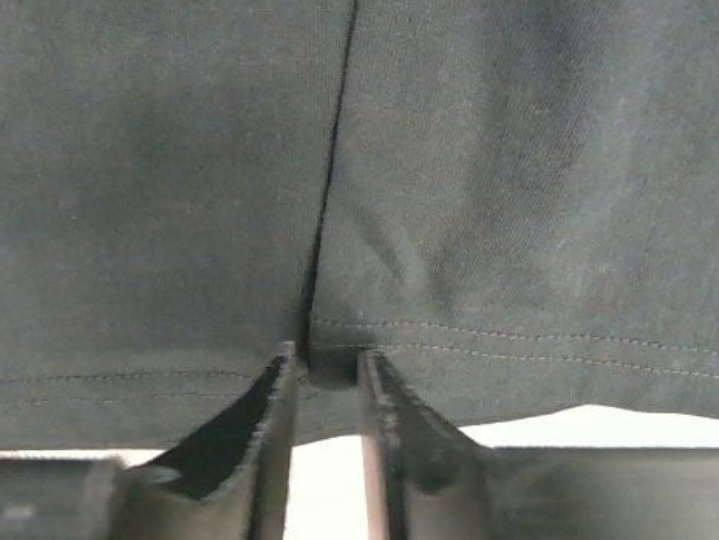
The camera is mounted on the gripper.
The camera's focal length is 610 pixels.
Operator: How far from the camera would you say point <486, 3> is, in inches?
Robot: 4.6
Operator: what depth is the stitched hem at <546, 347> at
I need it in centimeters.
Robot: 16.2
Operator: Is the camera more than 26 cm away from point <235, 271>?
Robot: No.
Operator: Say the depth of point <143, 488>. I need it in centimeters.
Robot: 3.9
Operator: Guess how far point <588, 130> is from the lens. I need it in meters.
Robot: 0.133
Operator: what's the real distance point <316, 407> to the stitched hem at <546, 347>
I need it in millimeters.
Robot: 65
